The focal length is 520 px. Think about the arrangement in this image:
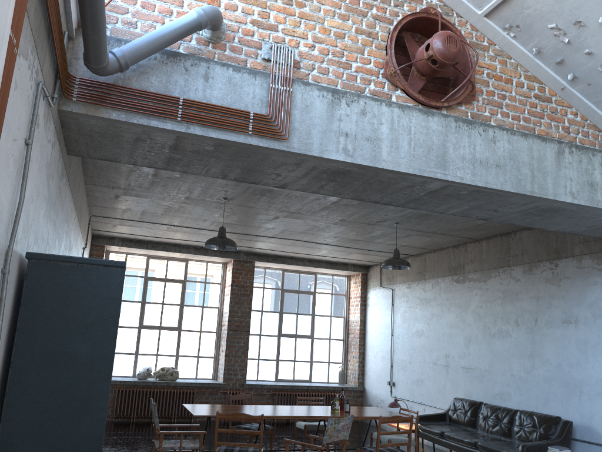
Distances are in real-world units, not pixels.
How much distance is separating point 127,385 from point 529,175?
370 inches

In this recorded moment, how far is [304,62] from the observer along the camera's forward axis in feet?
15.5

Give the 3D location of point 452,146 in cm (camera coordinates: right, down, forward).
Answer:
(145, -76, 500)

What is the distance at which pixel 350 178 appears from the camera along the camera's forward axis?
16.4ft

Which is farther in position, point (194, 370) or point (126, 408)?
point (194, 370)

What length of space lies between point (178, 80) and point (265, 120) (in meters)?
0.76

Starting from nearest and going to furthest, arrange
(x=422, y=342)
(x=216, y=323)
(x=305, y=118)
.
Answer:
(x=305, y=118) → (x=422, y=342) → (x=216, y=323)

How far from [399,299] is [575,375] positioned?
4.99 meters

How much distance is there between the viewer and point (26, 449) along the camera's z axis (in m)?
2.90

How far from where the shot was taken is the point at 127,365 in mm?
12072

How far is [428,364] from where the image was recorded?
10.7 m

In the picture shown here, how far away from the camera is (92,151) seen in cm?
468

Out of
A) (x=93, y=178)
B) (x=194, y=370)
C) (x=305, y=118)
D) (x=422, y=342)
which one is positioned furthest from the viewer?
(x=194, y=370)

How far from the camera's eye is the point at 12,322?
3.15 metres

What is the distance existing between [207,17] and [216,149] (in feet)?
3.43

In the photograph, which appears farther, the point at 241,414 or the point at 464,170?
the point at 241,414

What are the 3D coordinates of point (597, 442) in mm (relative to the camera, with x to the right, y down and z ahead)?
(3918, 2868, 6901)

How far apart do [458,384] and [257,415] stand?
16.1ft

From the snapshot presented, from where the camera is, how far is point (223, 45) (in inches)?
176

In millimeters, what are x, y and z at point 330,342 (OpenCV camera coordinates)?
(791, 3110, 13892)

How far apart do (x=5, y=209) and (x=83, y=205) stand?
5374 millimetres

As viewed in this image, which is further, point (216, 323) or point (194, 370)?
point (216, 323)

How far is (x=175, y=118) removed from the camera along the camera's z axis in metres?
4.07
